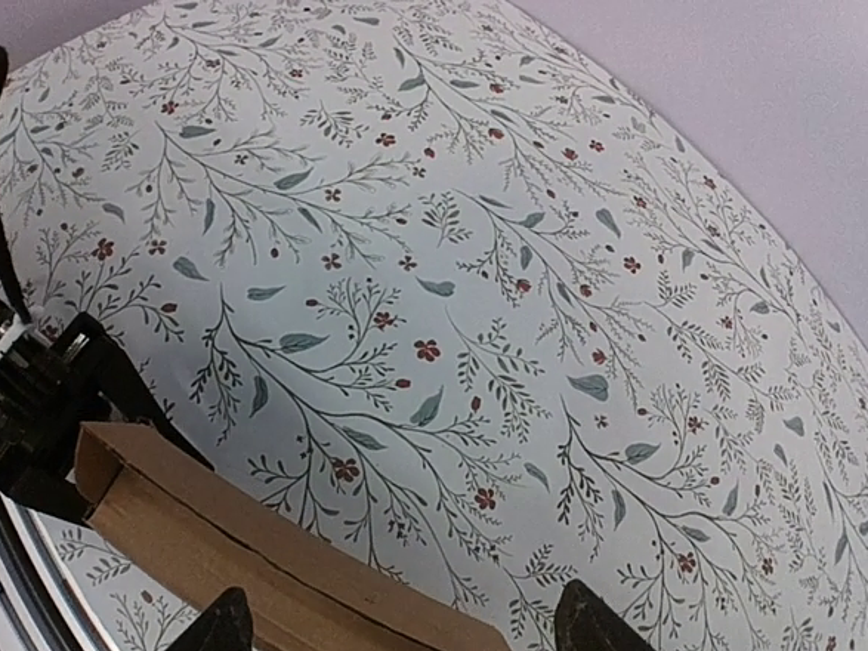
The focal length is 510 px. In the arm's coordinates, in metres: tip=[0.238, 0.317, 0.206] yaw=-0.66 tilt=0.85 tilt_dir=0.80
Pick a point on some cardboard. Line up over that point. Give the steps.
Cardboard: at (354, 629)
Going straight down, the gripper lands at: (374, 589)
Offset right in the picture ≈ -0.007 m
Offset up in the picture ≈ -0.017 m
Picture right, in the arm's axes = (cos(yaw), sin(yaw)) = (cos(-0.66), sin(-0.66)) = (0.790, -0.613)
Picture up, in the arm's axes = (-sin(yaw), cos(yaw)) = (0.613, 0.790)
Move = offset right × picture right + offset up × picture up = -0.007 × (0.790, -0.613) + (-0.017) × (0.613, 0.790) = (-0.016, -0.009) m
Goal = tip + move = (0.238, 0.317) + (-0.016, -0.009) = (0.222, 0.308) m
Distance to move = √((-0.016)² + (-0.009)²) = 0.018 m
Lined up before the move (within 0.02 m)? 0.018 < 0.02, so yes
